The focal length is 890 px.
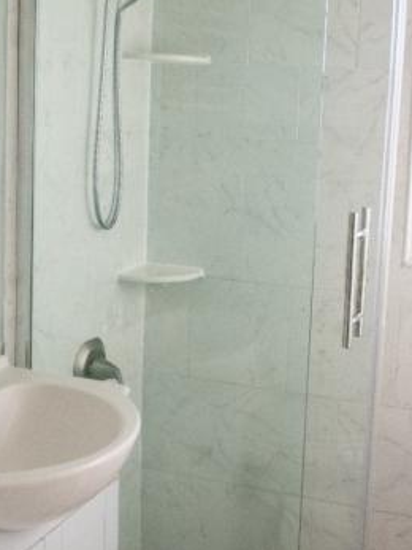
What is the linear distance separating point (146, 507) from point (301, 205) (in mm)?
925

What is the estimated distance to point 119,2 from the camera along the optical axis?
222 cm

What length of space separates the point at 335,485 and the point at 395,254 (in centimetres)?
75

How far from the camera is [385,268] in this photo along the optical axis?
237 centimetres

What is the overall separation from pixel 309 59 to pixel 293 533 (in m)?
1.21

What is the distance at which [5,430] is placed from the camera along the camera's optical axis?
2035mm

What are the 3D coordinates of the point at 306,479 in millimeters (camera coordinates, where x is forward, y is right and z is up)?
(2396, 266, -537)

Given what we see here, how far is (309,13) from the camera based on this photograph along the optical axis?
6.92 feet

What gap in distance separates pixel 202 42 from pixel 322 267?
25.4 inches

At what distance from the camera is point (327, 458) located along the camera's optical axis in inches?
96.2

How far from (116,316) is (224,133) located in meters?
0.58

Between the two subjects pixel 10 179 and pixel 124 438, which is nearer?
pixel 124 438

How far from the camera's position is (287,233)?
7.35 ft

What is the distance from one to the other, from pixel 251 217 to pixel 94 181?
1.41 ft

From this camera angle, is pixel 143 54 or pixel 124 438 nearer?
pixel 124 438

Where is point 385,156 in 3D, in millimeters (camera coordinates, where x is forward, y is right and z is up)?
(2306, 470, 310)

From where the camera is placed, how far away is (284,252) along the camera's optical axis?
225cm

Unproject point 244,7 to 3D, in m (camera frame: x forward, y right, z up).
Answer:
(2.15, 0.09, 0.66)

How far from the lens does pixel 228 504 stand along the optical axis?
2.41m

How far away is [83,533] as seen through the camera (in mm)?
1951
